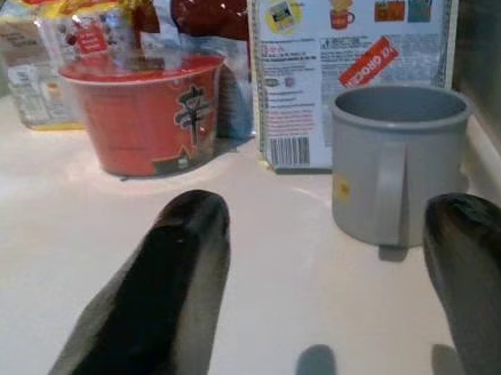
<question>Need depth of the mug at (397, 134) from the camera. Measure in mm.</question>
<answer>239 mm.</answer>
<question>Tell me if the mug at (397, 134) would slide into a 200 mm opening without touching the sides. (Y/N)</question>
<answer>Y.</answer>
